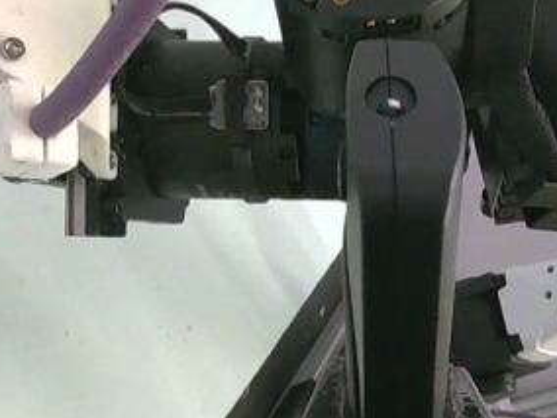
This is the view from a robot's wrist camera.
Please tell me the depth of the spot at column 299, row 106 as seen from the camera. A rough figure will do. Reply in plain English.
256 mm, roughly.
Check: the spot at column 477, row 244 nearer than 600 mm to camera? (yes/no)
No.
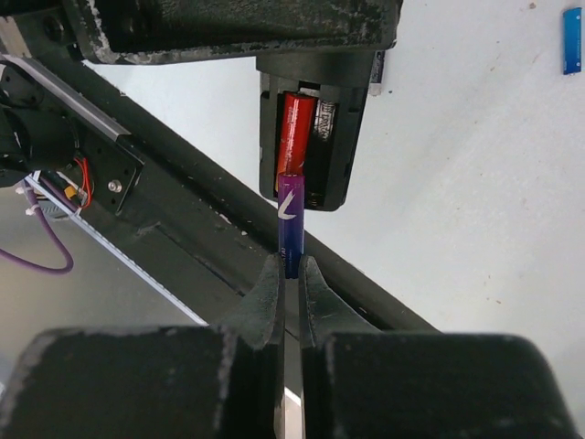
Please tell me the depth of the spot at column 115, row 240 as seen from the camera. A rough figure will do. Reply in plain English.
419 mm, roughly.
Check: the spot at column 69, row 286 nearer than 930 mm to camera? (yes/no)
Yes.
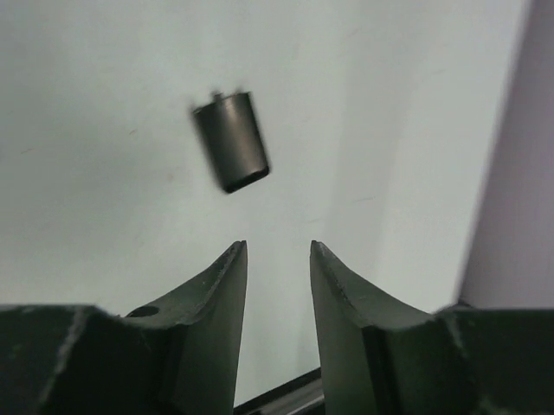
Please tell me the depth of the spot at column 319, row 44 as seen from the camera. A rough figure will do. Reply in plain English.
237 mm, roughly.
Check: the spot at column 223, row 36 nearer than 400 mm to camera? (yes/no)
Yes.
